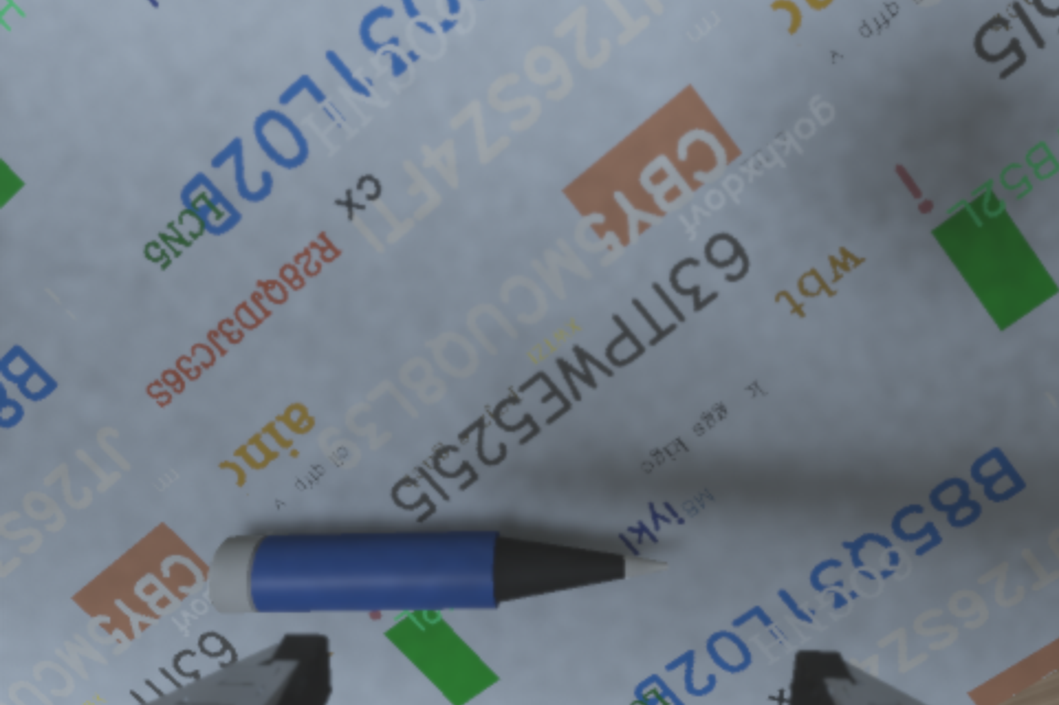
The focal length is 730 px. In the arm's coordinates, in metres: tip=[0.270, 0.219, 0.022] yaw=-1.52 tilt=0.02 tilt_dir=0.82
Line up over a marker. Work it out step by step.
Marker: at (401, 571)
Spot straight below the gripper: (570, 466)
Gap right in the image ≈ -0.035 m
Gap up in the image ≈ -0.018 m
Image right, in the arm's axes = (cos(yaw), sin(yaw)) = (cos(-1.52), sin(-1.52)) = (0.051, -0.999)
Image up, in the arm's axes = (-sin(yaw), cos(yaw)) = (0.999, 0.051)
Move = gap right · image right + gap up · image up = -0.035 · (0.051, -0.999) + (-0.018) · (0.999, 0.051) = (-0.020, 0.034) m
New position = tip + move = (0.270, 0.219) + (-0.020, 0.034) = (0.250, 0.253) m
Distance to move = √((-0.020)² + 0.034²) = 0.039 m
Lined up before the move (within 0.02 m)? 0.039 ≥ 0.02, so no
